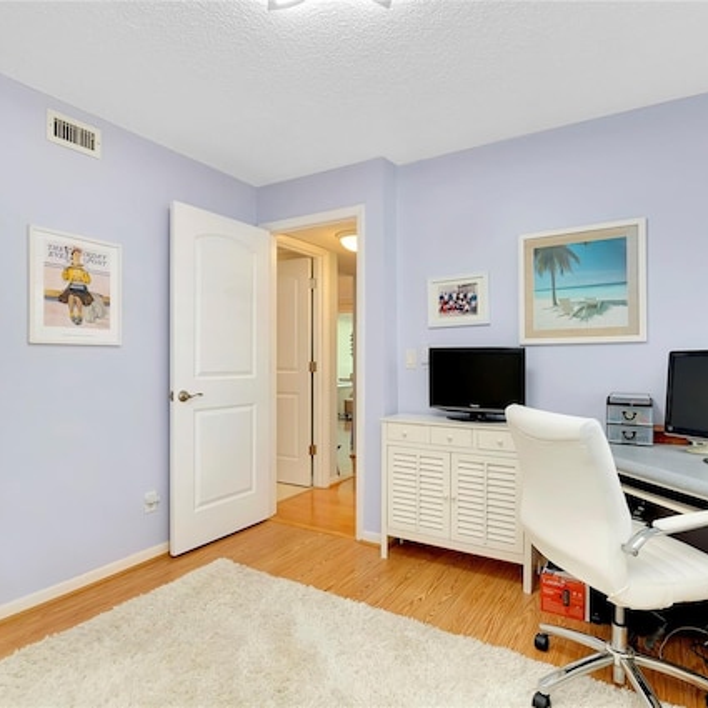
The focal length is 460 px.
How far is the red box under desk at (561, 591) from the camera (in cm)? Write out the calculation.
Edges: (563, 571), (564, 618)
True size ≈ 21.4 cm
Apparent size = √((564 − 563)² + (618 − 571)²) = 47 px
Distance from the camera = focal length × true size / apparent size = 460 × 21.4 / 47 = 209.4 cm
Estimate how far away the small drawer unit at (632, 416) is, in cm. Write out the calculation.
Edges: (630, 393), (630, 445)
True size ≈ 25.2 cm
Apparent size = 445 − 393 = 52 px
Distance from the camera = focal length × true size / apparent size = 460 × 25.2 / 52 = 222.9 cm
